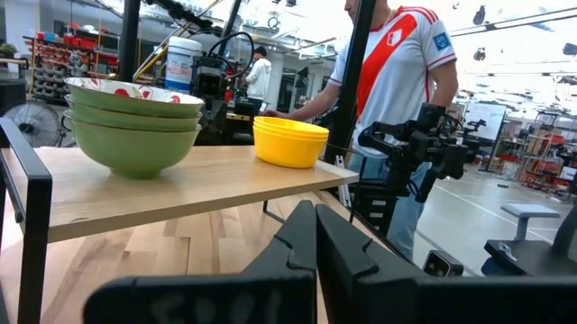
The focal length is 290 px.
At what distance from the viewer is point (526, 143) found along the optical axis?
11.465 ft

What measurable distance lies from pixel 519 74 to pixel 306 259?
15.319 feet

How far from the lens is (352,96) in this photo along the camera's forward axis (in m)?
0.829

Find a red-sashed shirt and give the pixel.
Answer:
(396, 73)

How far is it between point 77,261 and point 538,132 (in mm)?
4411

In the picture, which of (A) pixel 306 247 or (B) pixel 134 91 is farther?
(B) pixel 134 91

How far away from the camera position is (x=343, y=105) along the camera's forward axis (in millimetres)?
839

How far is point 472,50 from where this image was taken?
3.763m

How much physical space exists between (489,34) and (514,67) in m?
0.506

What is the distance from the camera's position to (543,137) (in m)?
3.340

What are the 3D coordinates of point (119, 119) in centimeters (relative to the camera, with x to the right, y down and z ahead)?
(-14.6, -3.9, 24.7)

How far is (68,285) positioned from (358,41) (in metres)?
0.760

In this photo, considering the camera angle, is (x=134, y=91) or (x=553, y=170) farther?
(x=553, y=170)

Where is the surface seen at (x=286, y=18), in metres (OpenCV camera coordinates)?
(-0.064, -1.968, 3.895)

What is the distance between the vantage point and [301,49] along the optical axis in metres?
3.974

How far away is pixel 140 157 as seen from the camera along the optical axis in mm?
270

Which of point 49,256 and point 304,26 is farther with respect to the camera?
point 304,26

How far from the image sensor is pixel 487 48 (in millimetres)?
3678
